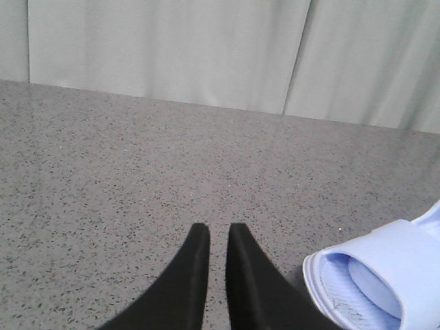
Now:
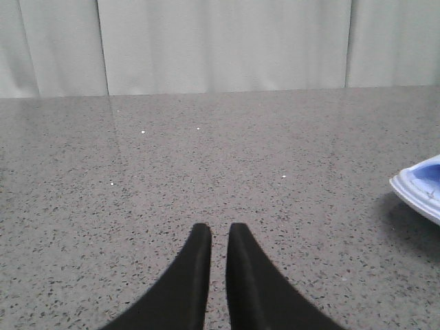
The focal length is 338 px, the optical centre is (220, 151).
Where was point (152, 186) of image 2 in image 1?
[59, 234]
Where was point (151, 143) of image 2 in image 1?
[69, 165]
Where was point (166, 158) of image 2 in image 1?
[83, 191]
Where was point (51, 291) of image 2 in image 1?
out of view
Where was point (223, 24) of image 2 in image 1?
[171, 29]
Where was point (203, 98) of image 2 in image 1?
[138, 105]
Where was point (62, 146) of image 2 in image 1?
out of view
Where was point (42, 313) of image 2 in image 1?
out of view
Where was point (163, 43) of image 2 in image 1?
[101, 37]
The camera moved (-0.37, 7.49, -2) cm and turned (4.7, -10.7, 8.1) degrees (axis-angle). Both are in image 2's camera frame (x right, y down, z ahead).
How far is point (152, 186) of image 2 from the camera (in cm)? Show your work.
Same point in image 1: (59, 234)
Lens distortion: small
Without the rotation = (59, 234) rotated by (-4.7, 10.7, -8.1) degrees = (142, 275)
Disparity in y = 275 - 186 = 89 px
Pixels from centre = 275 - 151 = 124 px
Depth = (focal length · move down - pixels from centre · move ahead) / disparity = (338 · 7.49 - 124 · (-2)) / 89 = (2531.62 - (-248)) / 89 = 2779.62 / 89 = 31.2 cm
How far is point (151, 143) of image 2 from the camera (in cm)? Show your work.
Same point in image 1: (69, 165)
Lens distortion: small
Without the rotation = (69, 165) rotated by (-4.7, 10.7, -8.1) degrees = (144, 207)
Disparity in y = 207 - 143 = 64 px
Pixels from centre = 207 - 151 = 56 px
Depth = (focal length · move down - pixels from centre · move ahead) / disparity = (338 · 7.49 - 56 · (-2)) / 64 = (2531.62 - (-112)) / 64 = 2643.62 / 64 = 41.3 cm
